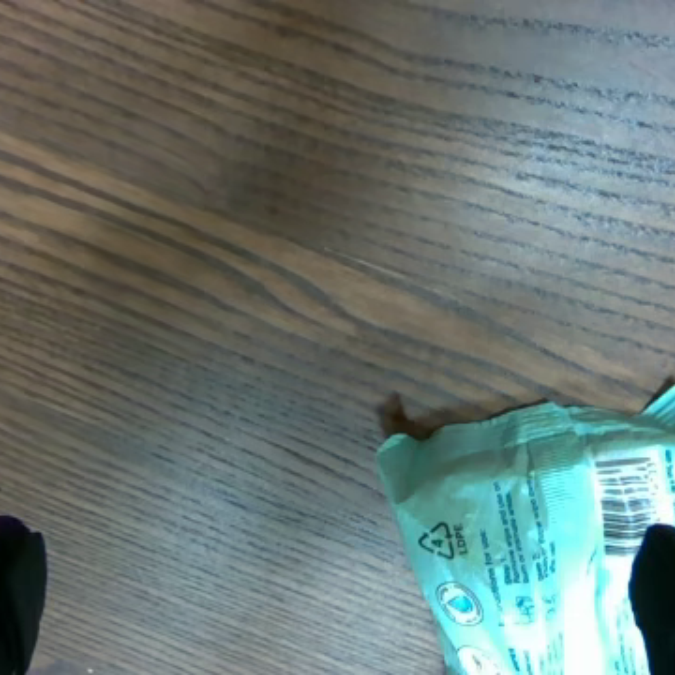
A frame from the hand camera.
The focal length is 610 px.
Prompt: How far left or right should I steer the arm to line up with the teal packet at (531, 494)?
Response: My estimate is 2.0 inches right.

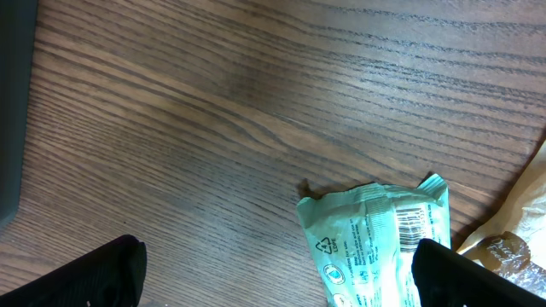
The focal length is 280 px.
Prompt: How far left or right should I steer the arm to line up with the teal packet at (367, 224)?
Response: My estimate is 2.0 inches right.

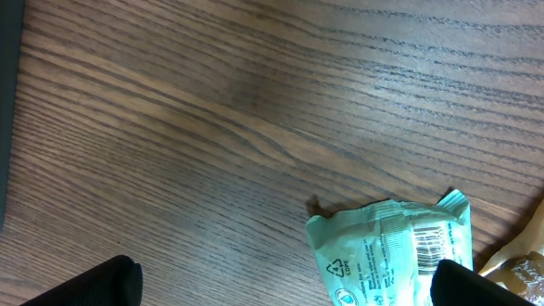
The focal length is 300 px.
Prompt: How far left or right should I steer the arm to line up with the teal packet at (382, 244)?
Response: My estimate is 2.0 inches right.

